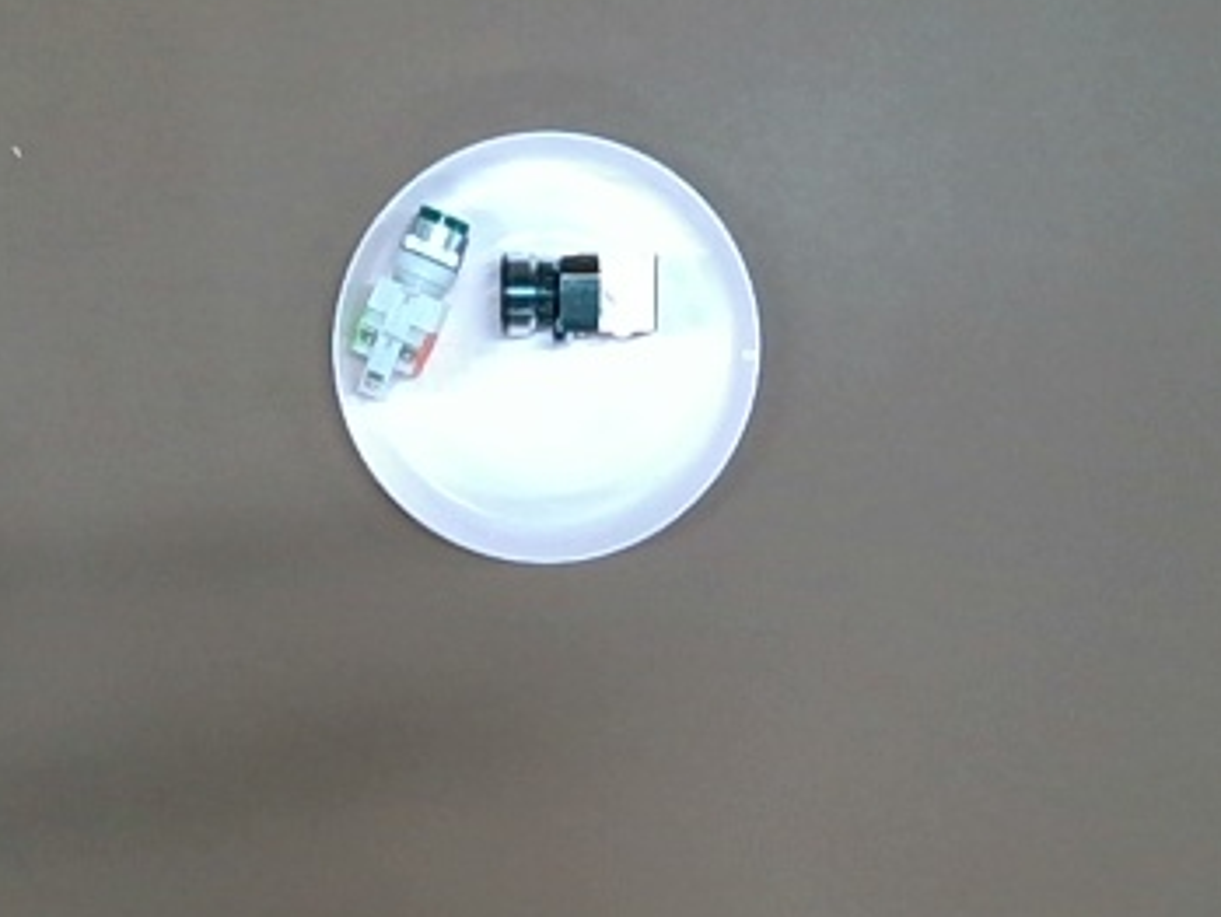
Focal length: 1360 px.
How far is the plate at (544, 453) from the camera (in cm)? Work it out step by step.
True size ≈ 18.5 cm
Edge pixels: (545, 134), (545, 561)
Size in the image = 561 - 134 = 427 px
Depth = focal length × true size / size in the image = 1360 × 18.5 / 427 = 58.9 cm
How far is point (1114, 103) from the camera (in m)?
0.57
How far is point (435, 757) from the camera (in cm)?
63.8
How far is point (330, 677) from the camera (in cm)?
63.3
